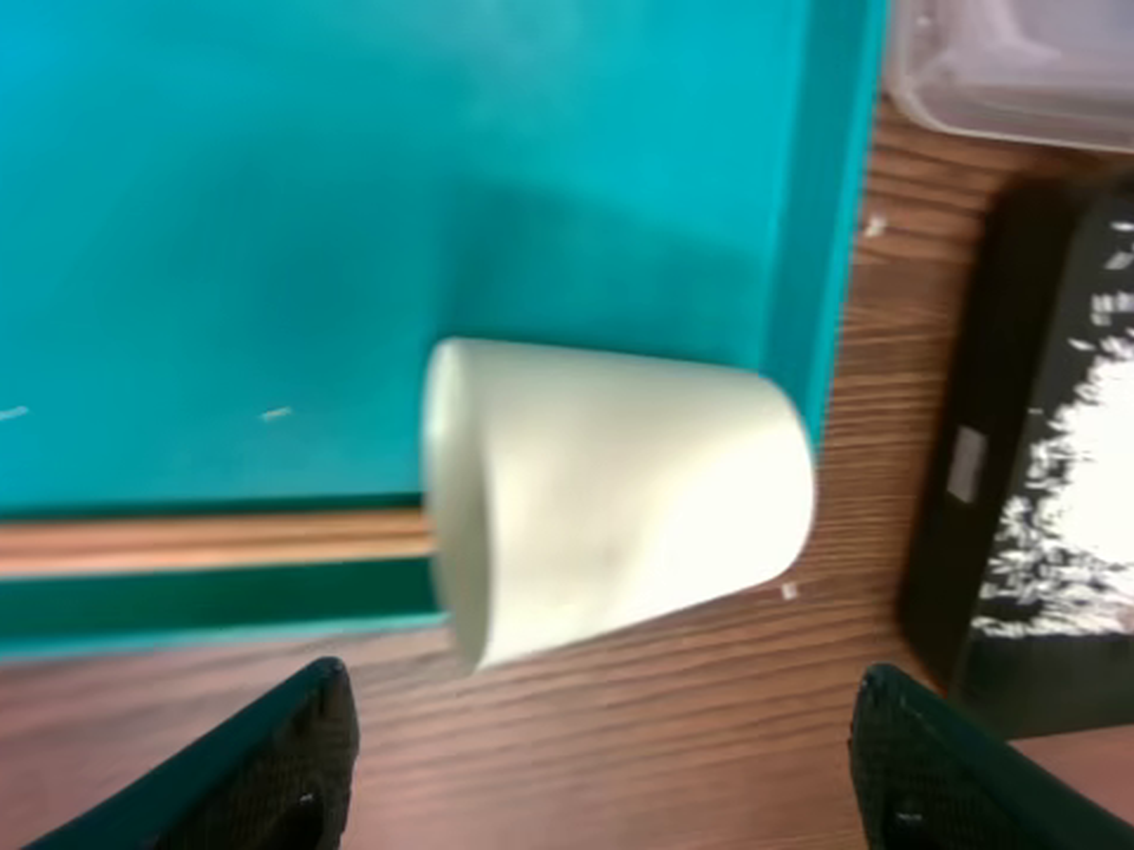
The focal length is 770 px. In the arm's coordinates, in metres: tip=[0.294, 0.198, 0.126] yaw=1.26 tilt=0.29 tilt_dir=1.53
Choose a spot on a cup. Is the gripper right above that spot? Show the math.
Cup: pixel (620, 475)
Where the gripper would land: (509, 481)
Error right in the picture ≈ 0.024 m
Error up in the picture ≈ -0.002 m
Picture right, in the arm's axes = (cos(yaw), sin(yaw)) = (cos(1.26), sin(1.26)) = (0.306, 0.952)
Picture up, in the arm's axes = (-sin(yaw), cos(yaw)) = (-0.952, 0.306)
Move = error right · picture right + error up · picture up = 0.024 · (0.306, 0.952) + (-0.002) · (-0.952, 0.306) = (0.009, 0.022) m
New position = tip + move = (0.294, 0.198) + (0.009, 0.022) = (0.303, 0.220) m
Length of the move = √(0.009² + 0.022²) = 0.024 m
Lined up (within 0.02 m)? 0.024 ≥ 0.02, so no
